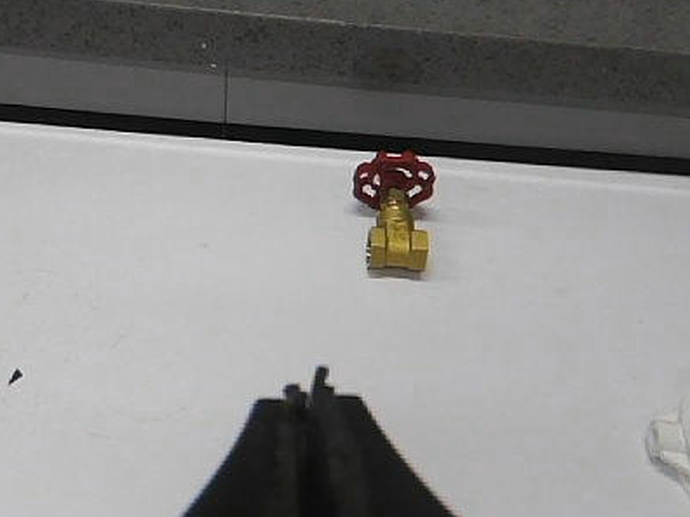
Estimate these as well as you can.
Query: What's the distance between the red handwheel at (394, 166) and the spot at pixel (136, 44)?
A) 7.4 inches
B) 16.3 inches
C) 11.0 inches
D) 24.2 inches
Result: A
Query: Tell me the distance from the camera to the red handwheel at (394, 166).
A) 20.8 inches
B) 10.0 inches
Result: A
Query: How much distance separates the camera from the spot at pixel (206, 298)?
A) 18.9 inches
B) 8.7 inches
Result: A
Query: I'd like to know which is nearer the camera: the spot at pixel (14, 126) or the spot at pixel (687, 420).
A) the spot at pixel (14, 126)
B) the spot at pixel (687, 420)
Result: B
